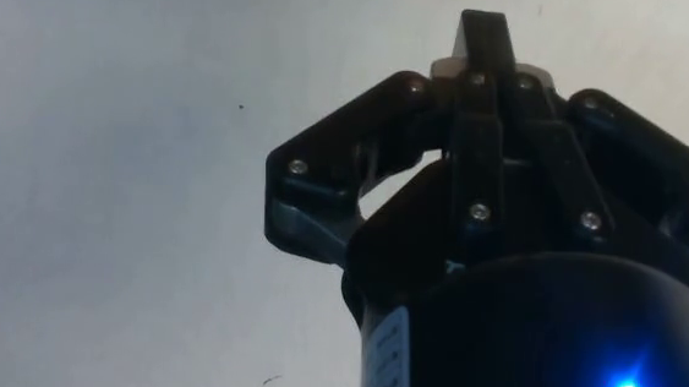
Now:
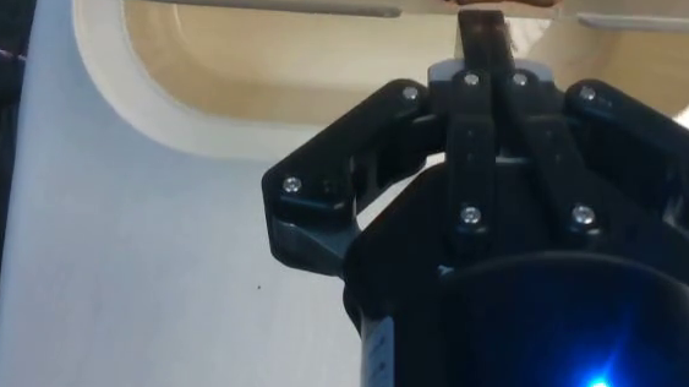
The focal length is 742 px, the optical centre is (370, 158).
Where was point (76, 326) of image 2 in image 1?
[17, 155]
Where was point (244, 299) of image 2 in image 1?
[221, 122]
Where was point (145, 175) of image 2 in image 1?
out of view
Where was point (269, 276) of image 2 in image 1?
[251, 93]
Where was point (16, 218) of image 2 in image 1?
out of view
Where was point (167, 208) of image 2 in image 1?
[106, 8]
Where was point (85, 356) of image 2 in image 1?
[35, 190]
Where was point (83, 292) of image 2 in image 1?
[18, 115]
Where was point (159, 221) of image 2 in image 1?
[99, 24]
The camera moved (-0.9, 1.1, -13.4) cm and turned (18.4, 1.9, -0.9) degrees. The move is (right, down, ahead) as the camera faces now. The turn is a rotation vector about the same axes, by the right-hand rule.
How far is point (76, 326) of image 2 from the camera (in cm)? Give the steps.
Match in image 1: (17, 155)
Lens distortion: small
Without the rotation = (17, 155) rotated by (-18.4, -1.9, 0.9) degrees = (-35, 397)
Disparity in x = -35 - 76 = -111 px
Pixels from centre = -35 - 370 = -405 px
Depth = (focal length * move right - pixels from centre * move ahead) / disparity = (742 * (-0.9) - (-405) * (-13.4)) / (-111) = (-667.8 - 5427) / (-111) = -6094.8 / (-111) = 54.9 cm
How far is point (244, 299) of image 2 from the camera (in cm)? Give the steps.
Match in image 1: (221, 122)
Lens distortion: small
Without the rotation = (221, 122) rotated by (-18.4, -1.9, 0.9) degrees = (188, 363)
Disparity in y = 363 - 299 = 64 px
Pixels from centre = 363 - 158 = 205 px
Depth = (focal length * move down - pixels from centre * move ahead) / disparity = (742 * 1.1 - 205 * (-13.4)) / 64 = (816.2 - (-2747)) / 64 = 3563.2 / 64 = 55.7 cm
